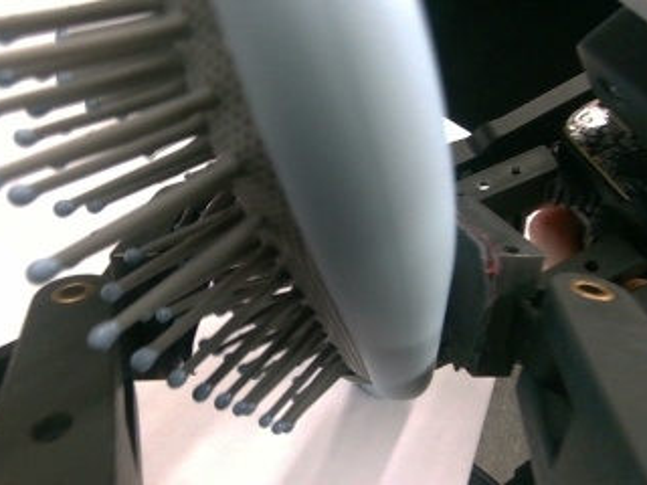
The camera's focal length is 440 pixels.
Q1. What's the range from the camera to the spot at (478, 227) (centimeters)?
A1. Estimated at 10 centimeters.

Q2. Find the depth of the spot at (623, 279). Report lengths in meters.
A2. Close to 0.12 meters.

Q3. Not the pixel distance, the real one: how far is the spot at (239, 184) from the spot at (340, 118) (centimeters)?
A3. The distance is about 2 centimeters.

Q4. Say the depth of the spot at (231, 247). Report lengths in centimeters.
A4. Its depth is about 7 centimeters.

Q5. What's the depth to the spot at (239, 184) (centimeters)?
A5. I'd estimate 7 centimeters.

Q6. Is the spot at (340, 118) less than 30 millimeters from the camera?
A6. no

